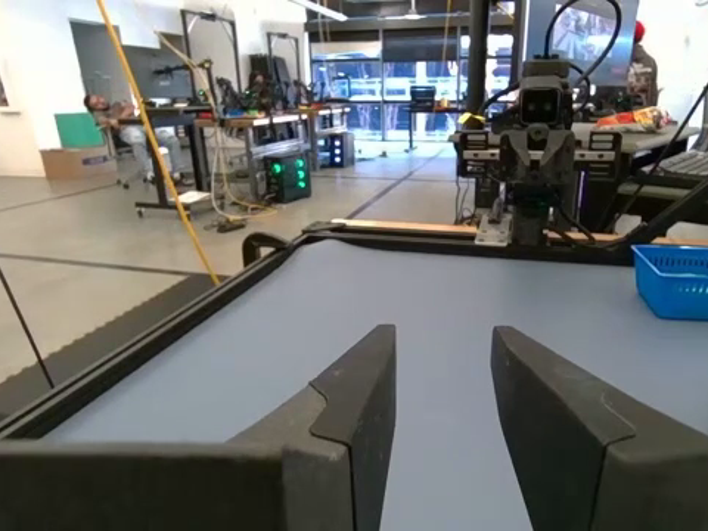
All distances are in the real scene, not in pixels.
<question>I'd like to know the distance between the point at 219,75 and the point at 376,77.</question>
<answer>5.4ft</answer>
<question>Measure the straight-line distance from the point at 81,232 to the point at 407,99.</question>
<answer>11.1ft</answer>
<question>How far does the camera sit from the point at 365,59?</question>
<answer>16.6ft</answer>
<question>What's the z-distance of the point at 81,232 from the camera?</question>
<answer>14.4ft</answer>
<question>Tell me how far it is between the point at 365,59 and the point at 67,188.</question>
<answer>12.0ft</answer>
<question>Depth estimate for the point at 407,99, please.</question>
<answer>16.8ft</answer>
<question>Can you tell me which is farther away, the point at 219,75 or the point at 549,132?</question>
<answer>the point at 219,75</answer>
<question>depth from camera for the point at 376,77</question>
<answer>16.8ft</answer>
